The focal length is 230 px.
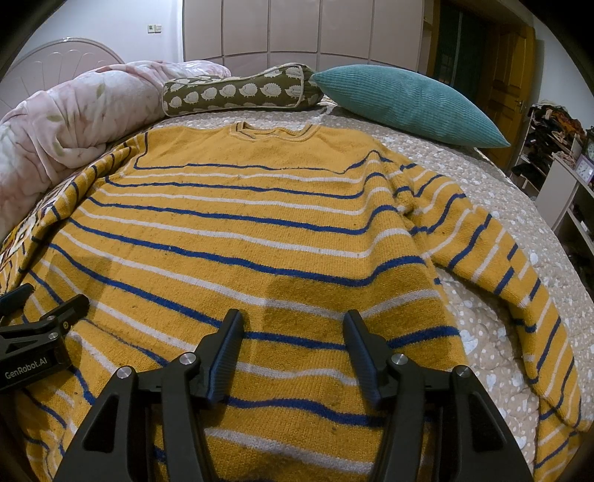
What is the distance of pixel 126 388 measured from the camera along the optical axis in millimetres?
53

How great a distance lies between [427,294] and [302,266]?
7.5cm

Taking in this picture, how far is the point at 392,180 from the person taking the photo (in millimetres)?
173

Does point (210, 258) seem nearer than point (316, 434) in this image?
No

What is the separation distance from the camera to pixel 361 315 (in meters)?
0.12

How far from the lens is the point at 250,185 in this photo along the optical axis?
204mm

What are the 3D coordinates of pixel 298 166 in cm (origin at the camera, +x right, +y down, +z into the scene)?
(0.6, -9.3, 22.8)

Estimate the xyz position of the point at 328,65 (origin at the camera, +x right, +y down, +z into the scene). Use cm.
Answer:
(30.0, -159.1, 141.6)

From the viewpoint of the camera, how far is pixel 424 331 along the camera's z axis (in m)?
0.09

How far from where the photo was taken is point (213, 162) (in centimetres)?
24.1

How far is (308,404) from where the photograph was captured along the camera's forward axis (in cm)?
8.1

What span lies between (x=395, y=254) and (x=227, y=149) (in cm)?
24.3

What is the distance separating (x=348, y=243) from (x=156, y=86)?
2.195 feet

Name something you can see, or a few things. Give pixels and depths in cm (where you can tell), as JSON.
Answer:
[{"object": "teal cushion", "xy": [405, 100], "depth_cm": 32.3}, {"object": "hedgehog-print bolster", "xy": [238, 93], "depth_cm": 40.6}, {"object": "yellow striped sweater", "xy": [260, 230], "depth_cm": 16.1}, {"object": "bed", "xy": [479, 185], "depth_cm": 25.2}, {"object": "rolled pink quilt", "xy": [63, 130]}]

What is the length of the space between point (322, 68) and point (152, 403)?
216.6 centimetres

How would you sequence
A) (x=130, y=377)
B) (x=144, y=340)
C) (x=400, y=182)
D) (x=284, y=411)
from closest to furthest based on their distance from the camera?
1. (x=130, y=377)
2. (x=284, y=411)
3. (x=144, y=340)
4. (x=400, y=182)

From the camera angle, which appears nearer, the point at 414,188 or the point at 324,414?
the point at 324,414

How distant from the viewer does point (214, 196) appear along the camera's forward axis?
0.19m
